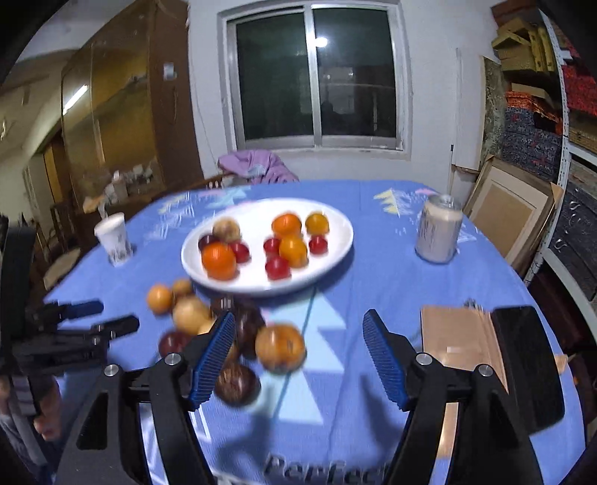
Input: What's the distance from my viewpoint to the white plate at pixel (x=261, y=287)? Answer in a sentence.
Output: Along the camera's viewing axis, the white plate at pixel (x=261, y=287) is 233 mm out.
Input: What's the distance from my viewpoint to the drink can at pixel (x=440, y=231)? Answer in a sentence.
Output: Along the camera's viewing axis, the drink can at pixel (x=440, y=231) is 270 mm out.
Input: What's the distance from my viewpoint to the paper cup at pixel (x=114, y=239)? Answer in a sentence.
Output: Along the camera's viewing axis, the paper cup at pixel (x=114, y=239) is 327 mm out.
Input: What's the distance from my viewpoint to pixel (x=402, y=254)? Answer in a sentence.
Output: Along the camera's viewing axis, pixel (x=402, y=254) is 324 mm out.
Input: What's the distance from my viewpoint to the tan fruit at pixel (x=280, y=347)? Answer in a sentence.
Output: Along the camera's viewing axis, the tan fruit at pixel (x=280, y=347) is 174 mm out.
